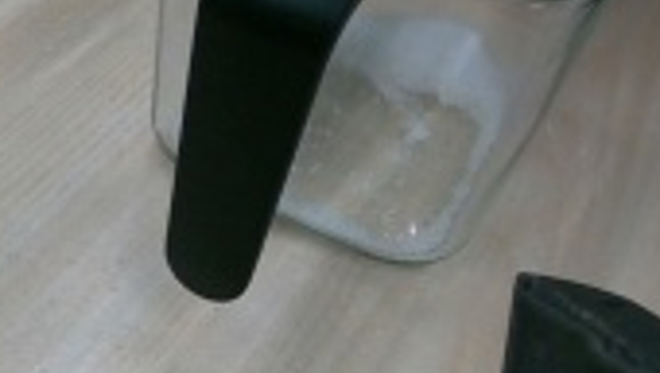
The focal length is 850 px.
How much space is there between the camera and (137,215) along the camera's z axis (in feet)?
0.569

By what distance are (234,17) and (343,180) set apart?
0.059 m

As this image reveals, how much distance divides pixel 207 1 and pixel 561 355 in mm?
60

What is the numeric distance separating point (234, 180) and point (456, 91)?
0.142ft

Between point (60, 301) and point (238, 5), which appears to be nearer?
point (238, 5)

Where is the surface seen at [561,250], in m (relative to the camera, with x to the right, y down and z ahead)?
(0.047, 0.014, 0.190)

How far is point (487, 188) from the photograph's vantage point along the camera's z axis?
0.548ft

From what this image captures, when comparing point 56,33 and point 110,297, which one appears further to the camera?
point 56,33

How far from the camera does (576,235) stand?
19.5 centimetres

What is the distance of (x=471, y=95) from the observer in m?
0.147

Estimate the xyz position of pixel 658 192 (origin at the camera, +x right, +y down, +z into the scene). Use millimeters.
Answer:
(71, 2, 209)

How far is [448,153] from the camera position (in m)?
0.156

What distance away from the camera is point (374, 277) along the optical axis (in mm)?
175

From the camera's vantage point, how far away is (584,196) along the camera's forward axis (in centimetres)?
20.3

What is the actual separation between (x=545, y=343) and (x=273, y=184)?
43 mm

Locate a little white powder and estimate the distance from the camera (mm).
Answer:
(405, 130), 153 mm

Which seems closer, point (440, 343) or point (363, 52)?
point (363, 52)

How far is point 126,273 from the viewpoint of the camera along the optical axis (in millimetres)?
163
